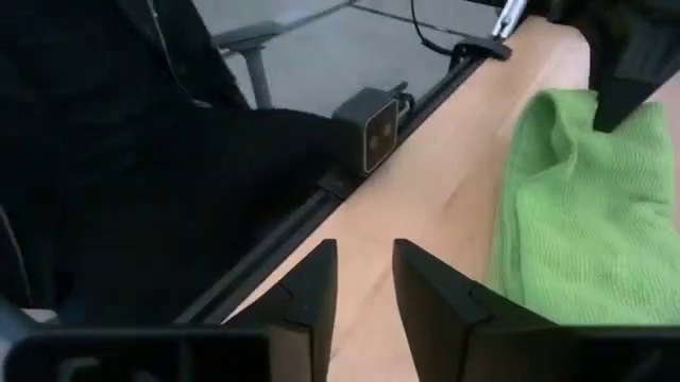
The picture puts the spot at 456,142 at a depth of 285 millimeters.
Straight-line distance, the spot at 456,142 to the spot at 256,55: 565 millimeters.
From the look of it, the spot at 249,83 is 810 millimeters from the camera.
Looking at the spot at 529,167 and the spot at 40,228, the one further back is the spot at 40,228.
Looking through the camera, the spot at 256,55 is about 719 millimeters away.
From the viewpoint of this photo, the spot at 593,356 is 36 millimeters away.
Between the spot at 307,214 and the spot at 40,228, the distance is 516 millimeters.
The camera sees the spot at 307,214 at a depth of 230 millimeters.
